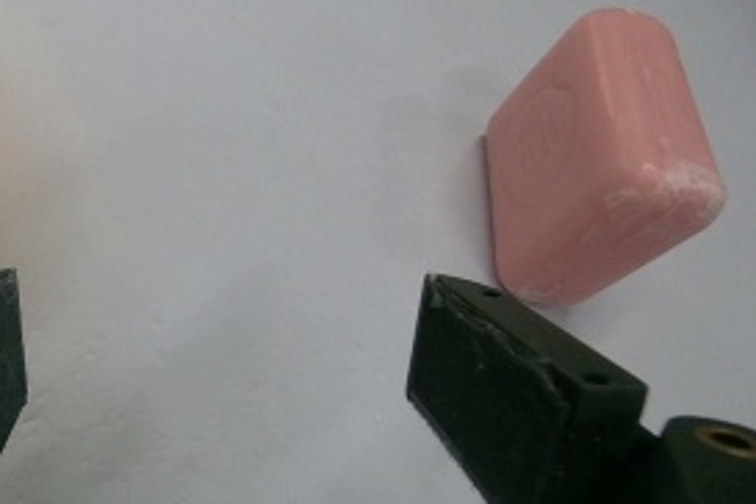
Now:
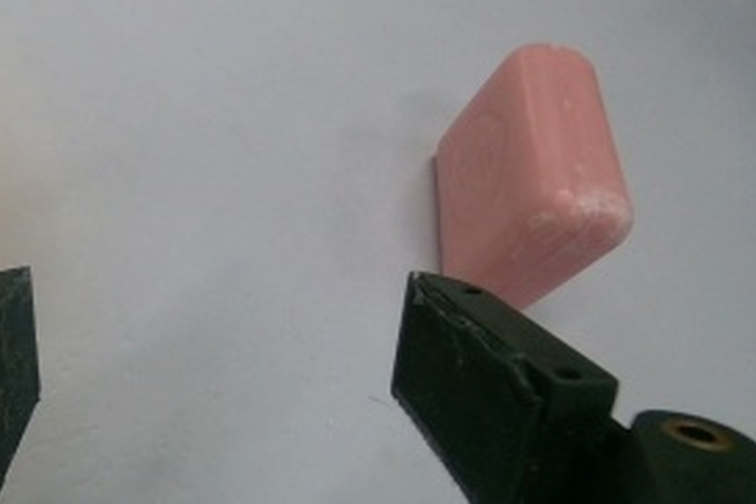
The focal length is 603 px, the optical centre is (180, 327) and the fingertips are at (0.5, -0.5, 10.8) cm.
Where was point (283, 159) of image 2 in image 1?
[322, 135]
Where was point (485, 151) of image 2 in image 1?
[549, 125]
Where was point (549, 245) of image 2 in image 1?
[629, 225]
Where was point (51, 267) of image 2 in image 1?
[74, 244]
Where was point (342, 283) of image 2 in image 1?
[386, 268]
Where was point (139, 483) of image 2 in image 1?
[170, 479]
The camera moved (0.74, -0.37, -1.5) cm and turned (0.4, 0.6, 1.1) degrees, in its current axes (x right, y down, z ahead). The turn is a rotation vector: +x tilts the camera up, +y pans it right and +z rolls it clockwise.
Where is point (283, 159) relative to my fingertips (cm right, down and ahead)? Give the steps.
Match in image 1: (322, 135)
Lens distortion: small
With the camera's turn undone = (322, 135) rotated by (-0.4, -0.6, -1.1) degrees = (311, 137)
Shift in x = 311 - 283 = 28 px
Pixels from centre = 311 - 180 = 131 px
Depth = (focal length · move right - pixels from centre · move ahead) / shift = (603 · 0.74 - 131 · (-1.5)) / 28 = (446.22 - (-196.5)) / 28 = 642.72 / 28 = 23.0 cm
Right of the camera = (x - centre x) · depth / focal length = (283 - 180) · 23.0 / 603 = 3.9 cm
Down from the camera = (y - centre y) · depth / focal length = (159 - 327) · 23.0 / 603 = -6.4 cm
From the fingertips = (right, down, depth) - fingertips = (3.9, -6.4, 23.0) - (0.5, -0.5, 10.8) = (3.4, -5.9, 12.2) cm
Between the fingers? no
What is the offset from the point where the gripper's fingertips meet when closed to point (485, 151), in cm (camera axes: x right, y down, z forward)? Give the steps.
Match in image 1: (549, 125)
Lens distortion: small
With the camera's turn undone = (549, 125) rotated by (-0.4, -0.6, -1.1) degrees = (536, 124)
Shift in x = 536 - 485 = 51 px
Pixels from centre = 536 - 180 = 356 px
Depth = (focal length · move right - pixels from centre · move ahead) / shift = (603 · 0.74 - 356 · (-1.5)) / 51 = (446.22 - (-534)) / 51 = 980.22 / 51 = 19.2 cm
Right of the camera = (x - centre x) · depth / focal length = (485 - 180) · 19.2 / 603 = 9.7 cm
Down from the camera = (y - centre y) · depth / focal length = (151 - 327) · 19.2 / 603 = -5.6 cm
From the fingertips = (right, down, depth) - fingertips = (9.7, -5.6, 19.2) - (0.5, -0.5, 10.8) = (9.2, -5.1, 8.4) cm
Between the fingers? no
